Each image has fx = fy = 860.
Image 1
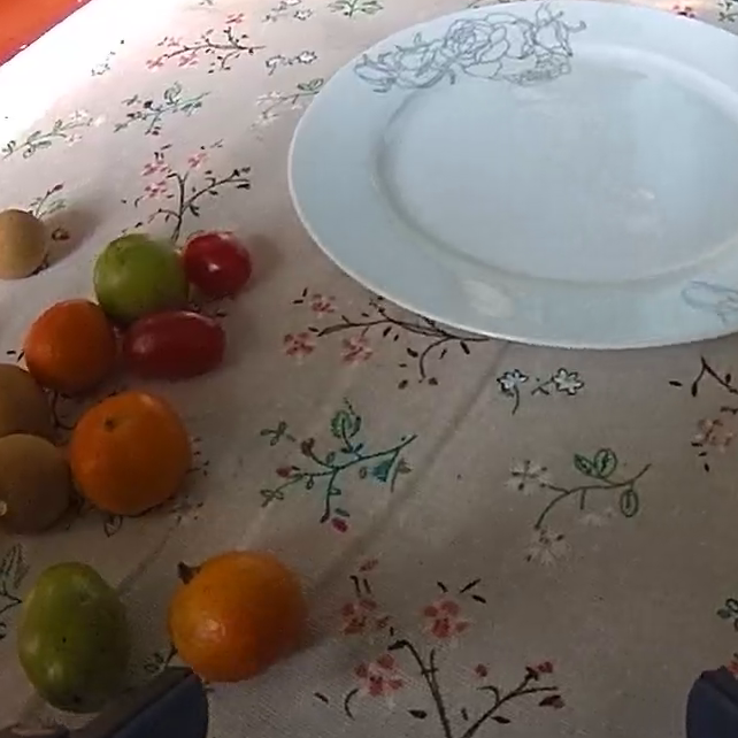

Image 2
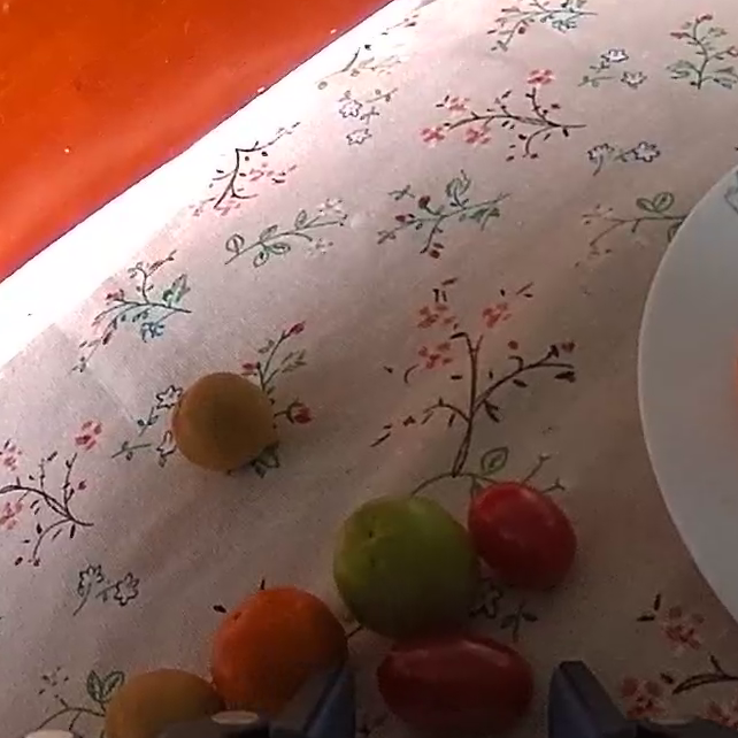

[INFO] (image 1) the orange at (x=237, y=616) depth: 17.4 cm
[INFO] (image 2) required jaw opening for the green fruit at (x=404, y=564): 3.0 cm
